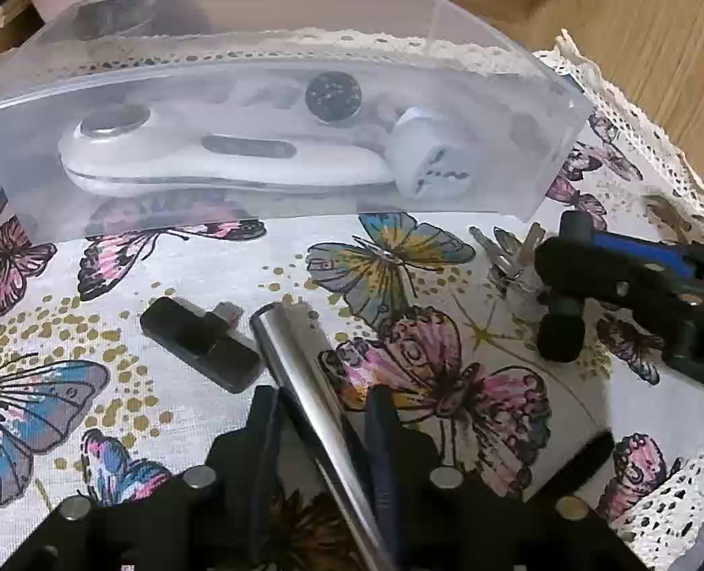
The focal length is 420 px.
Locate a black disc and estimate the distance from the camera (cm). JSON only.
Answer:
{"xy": [332, 98], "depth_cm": 13.5}

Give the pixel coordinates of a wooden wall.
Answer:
(664,12)

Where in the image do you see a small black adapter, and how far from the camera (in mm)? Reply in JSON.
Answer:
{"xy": [199, 346], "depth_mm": 129}

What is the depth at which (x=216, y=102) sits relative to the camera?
0.403ft

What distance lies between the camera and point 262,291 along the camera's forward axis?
151 mm

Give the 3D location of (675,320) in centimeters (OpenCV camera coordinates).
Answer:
(8.4, 0.8, 8.4)

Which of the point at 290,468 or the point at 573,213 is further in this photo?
the point at 573,213

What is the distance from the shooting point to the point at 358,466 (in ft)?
0.357

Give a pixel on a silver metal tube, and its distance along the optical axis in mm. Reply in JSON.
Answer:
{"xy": [318, 399], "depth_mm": 118}

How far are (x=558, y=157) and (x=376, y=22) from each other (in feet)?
0.576

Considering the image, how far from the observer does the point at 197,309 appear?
14.1 cm

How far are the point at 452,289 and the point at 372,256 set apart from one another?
36 millimetres

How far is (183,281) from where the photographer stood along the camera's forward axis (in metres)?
0.147

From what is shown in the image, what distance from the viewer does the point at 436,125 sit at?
0.155 metres

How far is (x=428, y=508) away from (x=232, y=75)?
0.129m

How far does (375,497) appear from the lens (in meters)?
0.097

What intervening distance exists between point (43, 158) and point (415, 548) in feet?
0.530

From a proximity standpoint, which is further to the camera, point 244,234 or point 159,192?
point 244,234

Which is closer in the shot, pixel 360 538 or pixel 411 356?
pixel 360 538

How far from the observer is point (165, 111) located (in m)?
0.119

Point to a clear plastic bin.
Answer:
(514, 127)

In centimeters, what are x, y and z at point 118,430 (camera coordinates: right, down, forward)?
(-7.1, 4.5, 10.8)
